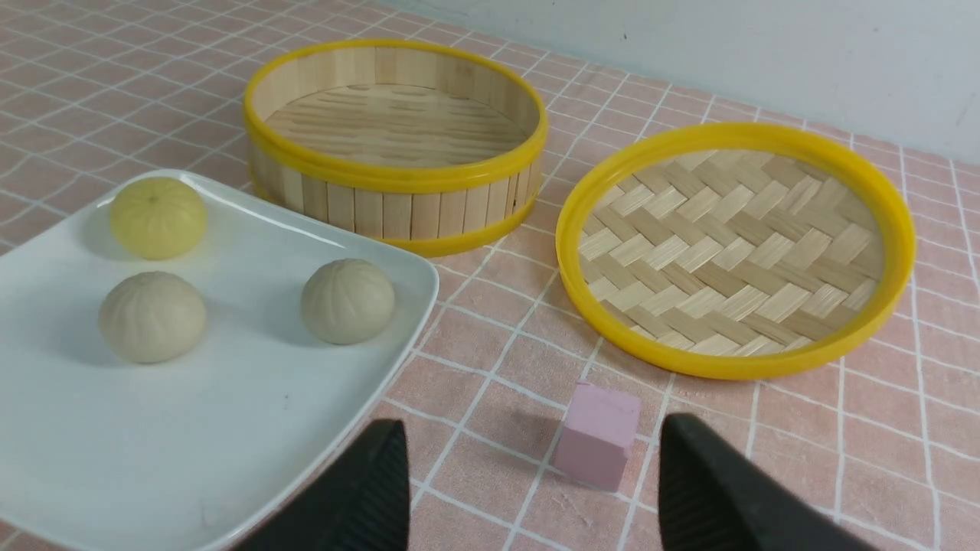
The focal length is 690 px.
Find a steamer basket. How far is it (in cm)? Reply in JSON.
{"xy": [396, 125], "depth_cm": 56.9}
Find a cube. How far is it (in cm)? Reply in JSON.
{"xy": [597, 438], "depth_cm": 32.9}
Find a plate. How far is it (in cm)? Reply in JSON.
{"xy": [158, 452], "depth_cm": 33.2}
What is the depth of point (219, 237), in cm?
46.2
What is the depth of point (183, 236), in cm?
43.3
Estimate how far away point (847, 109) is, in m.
0.718
